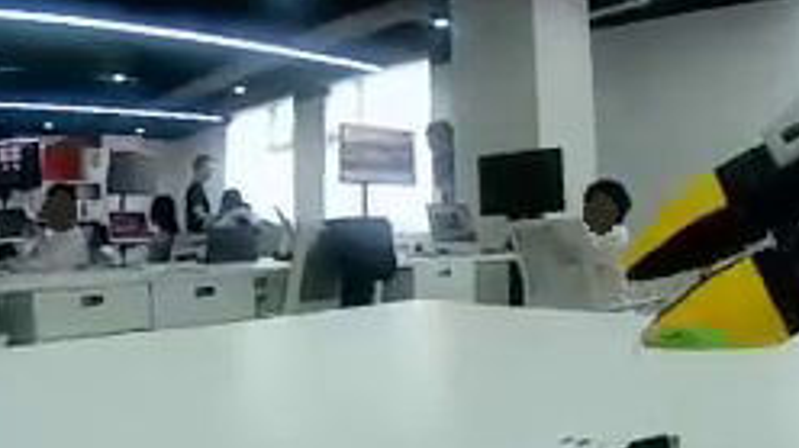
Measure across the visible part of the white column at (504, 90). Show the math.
Physical size ~ 98.9 cm
Opposite edges: (449, 90), (591, 90)
Size in pixels = 591 - 449 = 142 px
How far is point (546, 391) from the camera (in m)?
0.467
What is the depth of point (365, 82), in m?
6.306
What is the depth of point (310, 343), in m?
0.694
